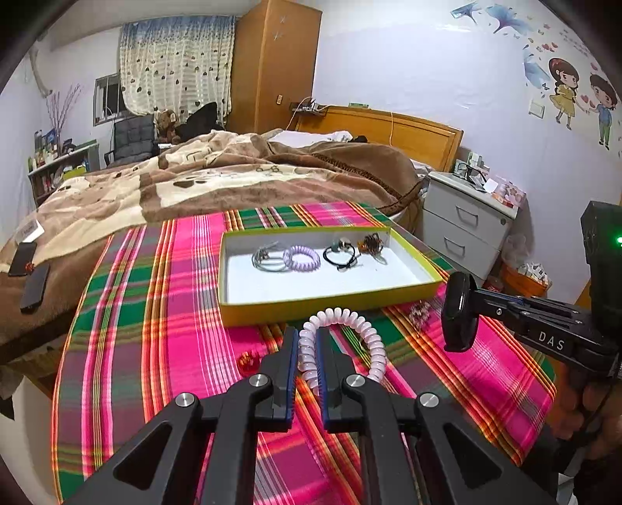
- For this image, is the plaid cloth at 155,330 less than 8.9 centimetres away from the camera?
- No
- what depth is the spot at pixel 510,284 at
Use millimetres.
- Maybe 847 millimetres.
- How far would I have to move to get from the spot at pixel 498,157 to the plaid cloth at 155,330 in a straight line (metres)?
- ~1.515 metres
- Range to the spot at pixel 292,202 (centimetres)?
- Maybe 71.0 centimetres.
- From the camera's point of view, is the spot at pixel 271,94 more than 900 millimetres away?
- Yes
